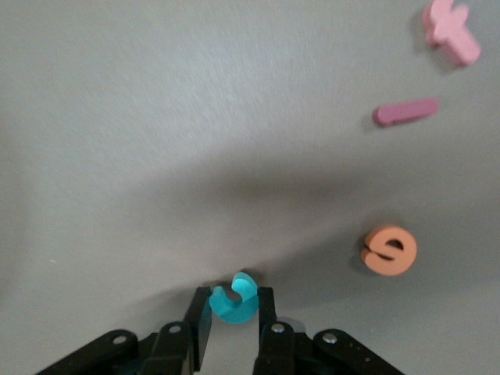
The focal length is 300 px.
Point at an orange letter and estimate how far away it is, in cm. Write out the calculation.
Location: (386, 259)
Edge pixels: (365, 242), (414, 259)
Size in pixels = √((414 − 365)² + (259 − 242)²) = 52 px
True size ≈ 2.6 cm
Depth = focal length × true size ÷ size in pixels = 300 × 2.6 ÷ 52 = 15.0 cm
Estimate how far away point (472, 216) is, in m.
0.155
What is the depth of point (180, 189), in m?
0.153
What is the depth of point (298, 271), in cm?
16.0
